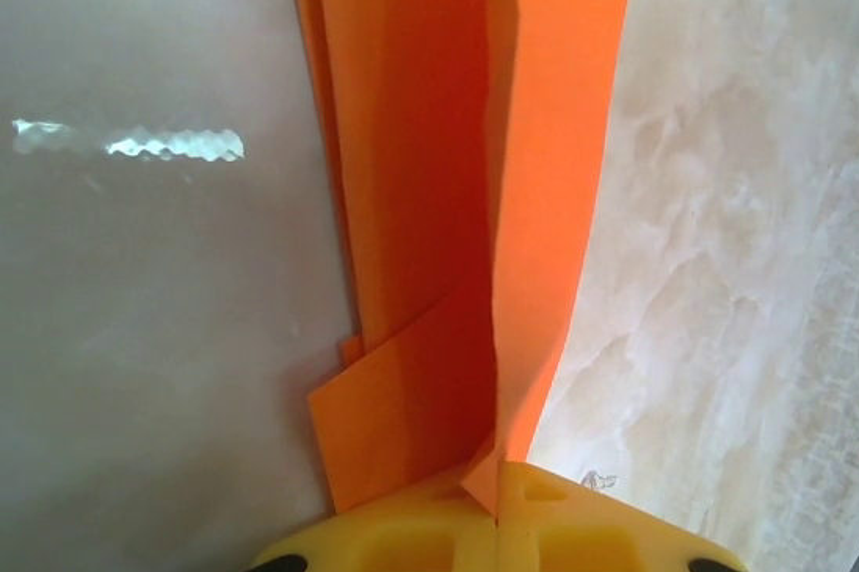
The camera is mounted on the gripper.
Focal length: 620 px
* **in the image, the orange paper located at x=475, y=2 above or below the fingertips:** Above.
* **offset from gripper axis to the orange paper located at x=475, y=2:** Left by 0.3 cm, then up by 6.8 cm.
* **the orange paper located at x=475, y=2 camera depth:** 7.0 cm.
